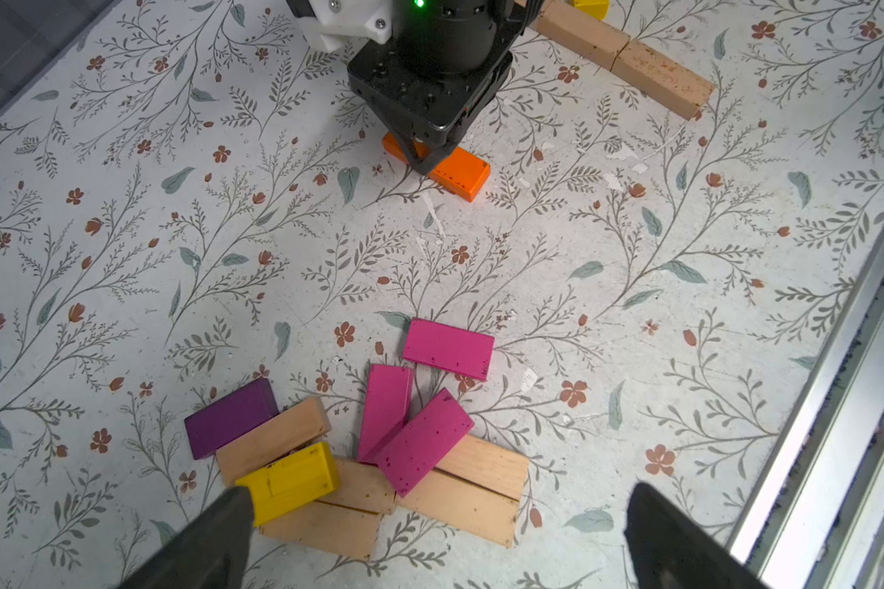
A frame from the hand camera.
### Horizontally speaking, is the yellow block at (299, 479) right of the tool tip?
No.

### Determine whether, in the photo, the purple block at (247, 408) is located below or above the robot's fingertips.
Above.

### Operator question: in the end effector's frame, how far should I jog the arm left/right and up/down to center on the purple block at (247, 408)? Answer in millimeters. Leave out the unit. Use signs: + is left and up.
(131, -101)

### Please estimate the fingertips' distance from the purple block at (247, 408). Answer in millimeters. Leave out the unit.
216

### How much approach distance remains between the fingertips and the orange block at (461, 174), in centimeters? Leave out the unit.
23.8

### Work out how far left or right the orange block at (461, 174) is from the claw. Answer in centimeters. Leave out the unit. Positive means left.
-2.0

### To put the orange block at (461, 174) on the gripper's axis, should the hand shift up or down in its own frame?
up

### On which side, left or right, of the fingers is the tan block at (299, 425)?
left

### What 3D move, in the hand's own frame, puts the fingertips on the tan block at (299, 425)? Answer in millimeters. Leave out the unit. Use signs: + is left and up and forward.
(93, -106, 129)

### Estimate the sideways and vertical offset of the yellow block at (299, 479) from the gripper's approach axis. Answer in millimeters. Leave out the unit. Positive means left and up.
(84, -115)

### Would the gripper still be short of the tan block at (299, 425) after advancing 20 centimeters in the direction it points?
No.

